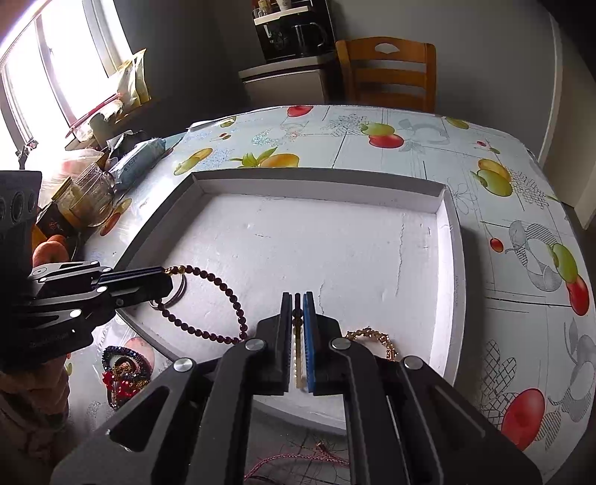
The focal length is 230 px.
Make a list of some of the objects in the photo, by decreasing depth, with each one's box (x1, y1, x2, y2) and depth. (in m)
- wooden chair: [336, 37, 436, 112], 0.692 m
- white shallow tray: [117, 168, 465, 432], 0.178 m

